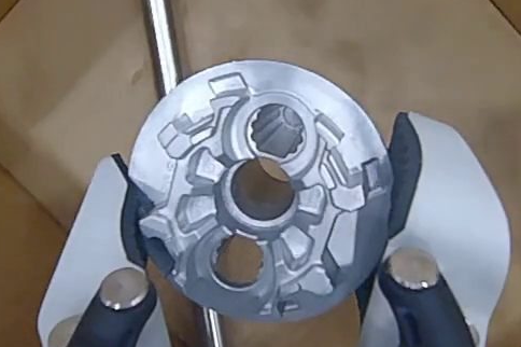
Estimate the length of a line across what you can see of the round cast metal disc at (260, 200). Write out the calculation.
Actual size: about 5.7 cm
Opposite edges: (260, 60), (260, 321)
Size in pixels = 321 - 60 = 261 px
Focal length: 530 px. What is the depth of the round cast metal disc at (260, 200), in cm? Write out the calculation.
Distance from the camera = focal length * actual size / size in pixels = 530 * 5.7 / 261 = 11.6 cm
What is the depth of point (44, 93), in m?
0.243
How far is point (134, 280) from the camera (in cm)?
9.1
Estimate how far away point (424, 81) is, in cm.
23.9
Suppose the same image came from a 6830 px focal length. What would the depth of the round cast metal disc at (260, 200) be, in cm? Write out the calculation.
Distance from the camera = focal length * actual size / size in pixels = 6830 * 5.7 / 261 = 149.2 cm
